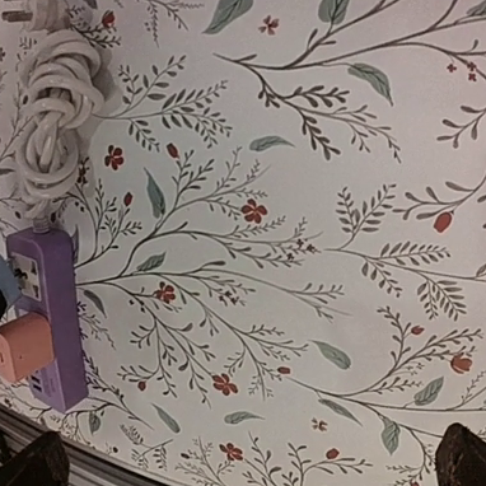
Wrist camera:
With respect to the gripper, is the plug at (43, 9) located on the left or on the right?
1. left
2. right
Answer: 1
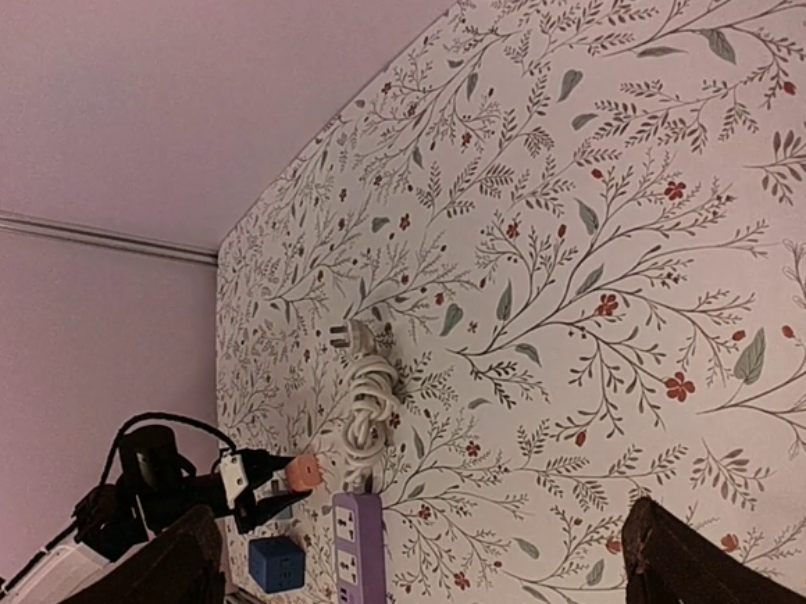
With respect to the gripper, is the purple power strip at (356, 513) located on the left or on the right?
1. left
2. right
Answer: 1
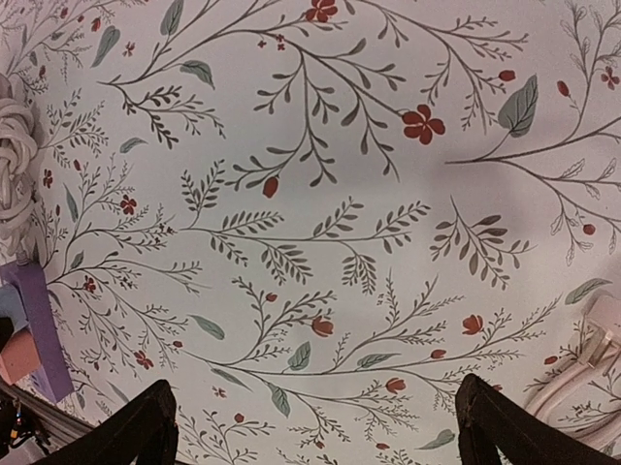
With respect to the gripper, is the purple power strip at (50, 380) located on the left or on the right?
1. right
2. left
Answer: 2
